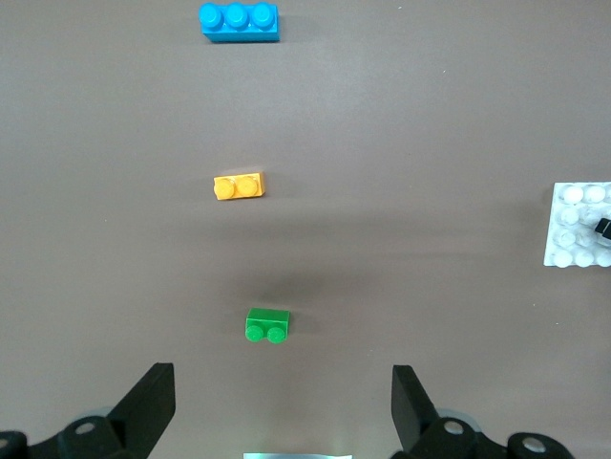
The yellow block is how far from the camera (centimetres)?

50.8 cm.

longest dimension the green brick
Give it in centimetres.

6.3 cm.

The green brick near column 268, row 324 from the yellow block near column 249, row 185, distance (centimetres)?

20.7 cm.

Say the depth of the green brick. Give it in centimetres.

55.3 cm.

